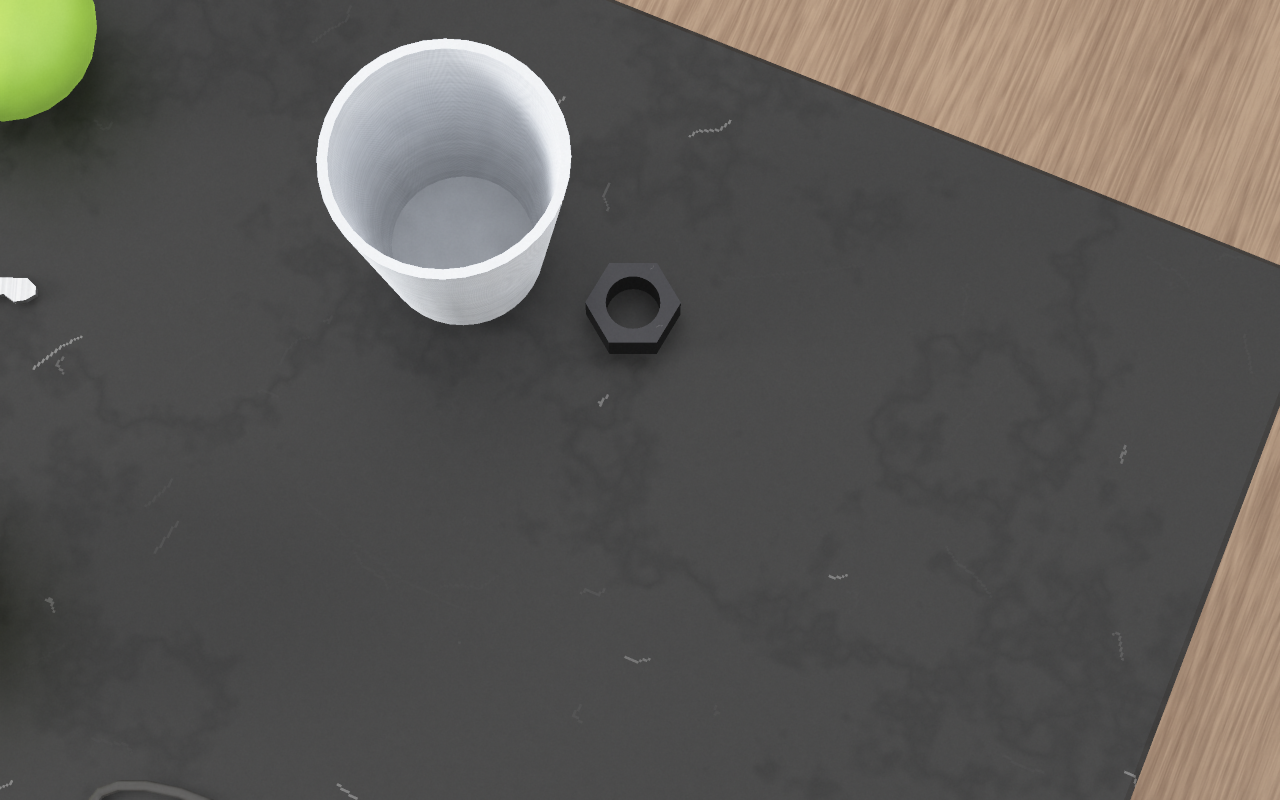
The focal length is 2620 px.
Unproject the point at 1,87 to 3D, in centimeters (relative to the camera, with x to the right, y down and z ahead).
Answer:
(-19.5, -9.5, 79.8)

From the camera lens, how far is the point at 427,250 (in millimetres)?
823

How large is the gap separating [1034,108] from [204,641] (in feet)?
3.15

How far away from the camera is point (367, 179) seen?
2.586 feet

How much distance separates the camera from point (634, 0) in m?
1.66

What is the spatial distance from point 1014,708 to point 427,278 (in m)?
0.22

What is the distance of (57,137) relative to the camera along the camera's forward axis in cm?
83.7

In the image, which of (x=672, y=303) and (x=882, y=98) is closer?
(x=672, y=303)

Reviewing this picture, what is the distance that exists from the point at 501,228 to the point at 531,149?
1.80 inches

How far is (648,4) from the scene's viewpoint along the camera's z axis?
5.435ft

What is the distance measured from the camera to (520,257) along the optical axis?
2.443 feet

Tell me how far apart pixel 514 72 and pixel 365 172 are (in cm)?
6.2

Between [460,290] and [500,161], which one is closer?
[460,290]

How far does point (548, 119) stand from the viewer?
2.475 feet

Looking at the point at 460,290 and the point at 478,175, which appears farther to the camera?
the point at 478,175

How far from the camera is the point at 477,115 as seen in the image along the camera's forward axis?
78.9 cm

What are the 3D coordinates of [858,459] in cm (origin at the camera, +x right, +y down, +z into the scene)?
(6.8, 1.8, 81.0)
